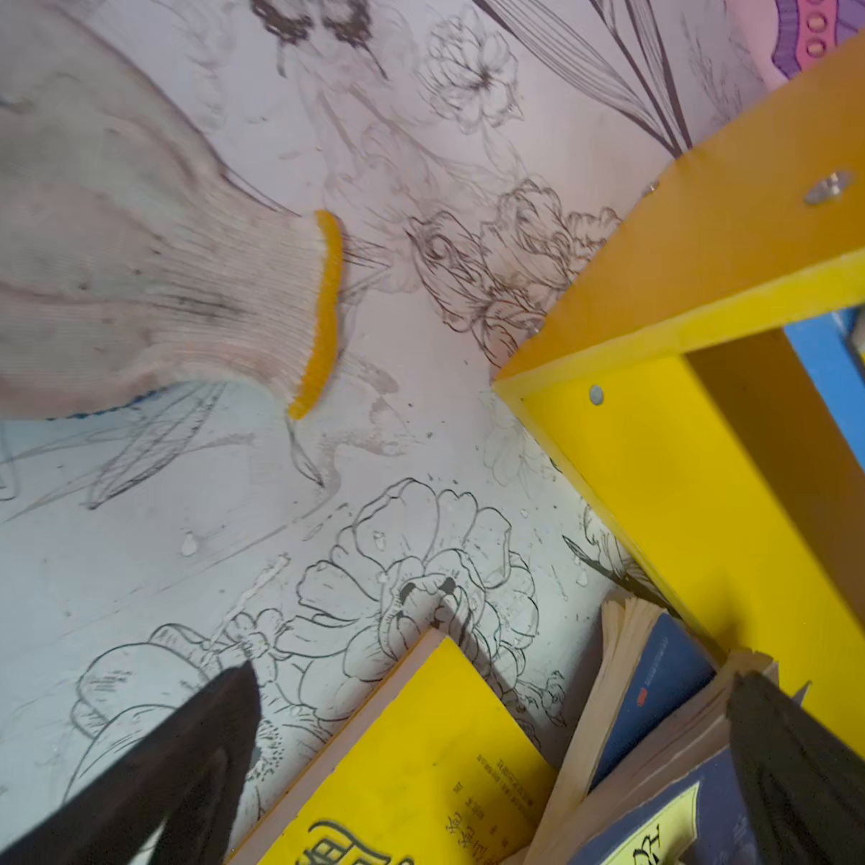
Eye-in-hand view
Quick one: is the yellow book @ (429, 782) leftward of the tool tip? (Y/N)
Y

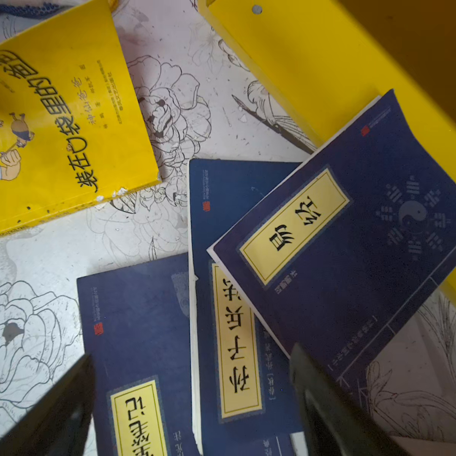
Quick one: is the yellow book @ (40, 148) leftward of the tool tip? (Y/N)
Y

